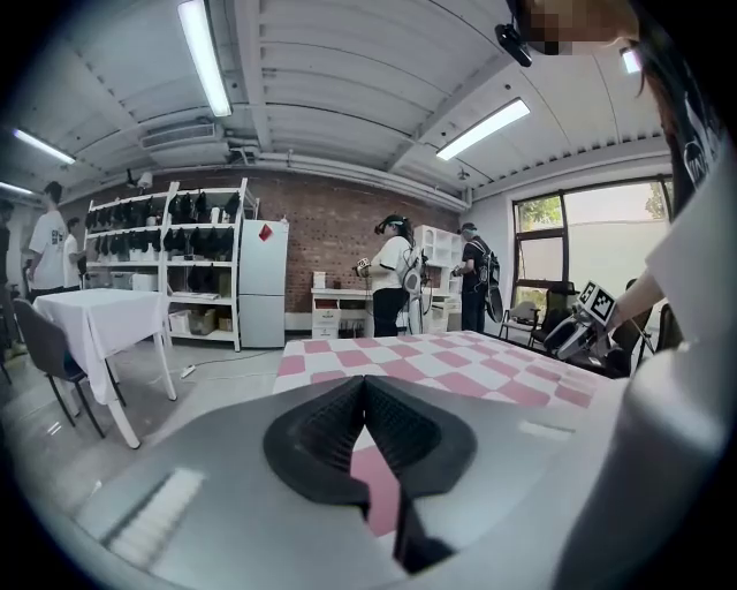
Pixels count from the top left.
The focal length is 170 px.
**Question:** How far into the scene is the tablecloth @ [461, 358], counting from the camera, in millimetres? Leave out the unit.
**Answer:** 359

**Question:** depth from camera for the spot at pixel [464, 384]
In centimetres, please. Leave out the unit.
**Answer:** 25.5

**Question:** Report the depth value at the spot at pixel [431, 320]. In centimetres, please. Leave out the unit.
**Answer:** 251.6

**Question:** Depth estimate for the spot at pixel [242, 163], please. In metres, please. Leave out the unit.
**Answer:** 1.893

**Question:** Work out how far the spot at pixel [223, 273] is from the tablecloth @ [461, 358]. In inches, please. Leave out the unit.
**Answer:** 94.4

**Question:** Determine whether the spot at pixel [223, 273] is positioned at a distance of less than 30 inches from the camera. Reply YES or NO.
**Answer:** NO

